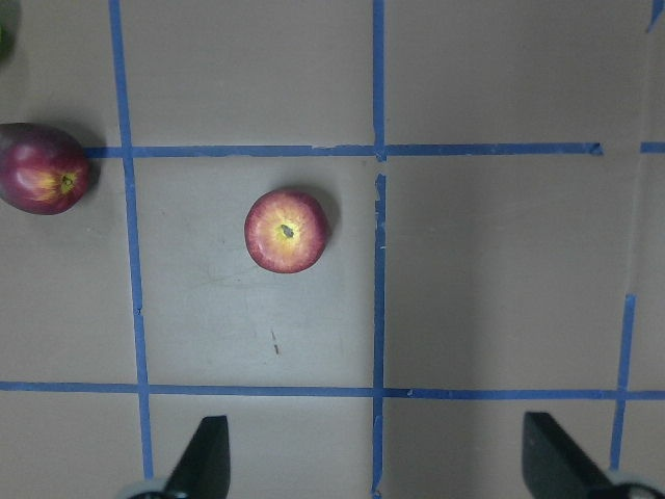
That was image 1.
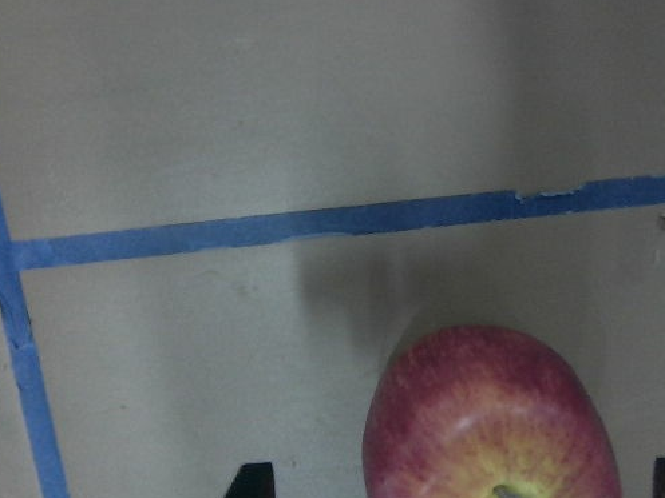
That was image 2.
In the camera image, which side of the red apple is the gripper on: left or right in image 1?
right
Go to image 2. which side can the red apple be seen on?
right
